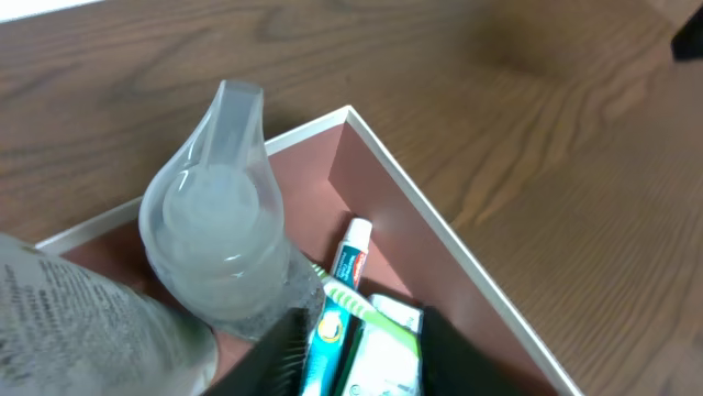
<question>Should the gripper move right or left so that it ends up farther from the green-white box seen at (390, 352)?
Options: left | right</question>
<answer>left</answer>
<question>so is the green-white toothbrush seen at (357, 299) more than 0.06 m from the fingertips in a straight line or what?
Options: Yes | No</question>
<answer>Yes</answer>
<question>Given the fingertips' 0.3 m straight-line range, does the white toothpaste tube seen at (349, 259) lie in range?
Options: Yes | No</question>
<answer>Yes</answer>
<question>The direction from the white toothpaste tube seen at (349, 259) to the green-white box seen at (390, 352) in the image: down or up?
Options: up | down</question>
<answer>down</answer>
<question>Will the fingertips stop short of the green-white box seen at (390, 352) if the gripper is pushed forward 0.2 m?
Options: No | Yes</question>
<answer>No</answer>
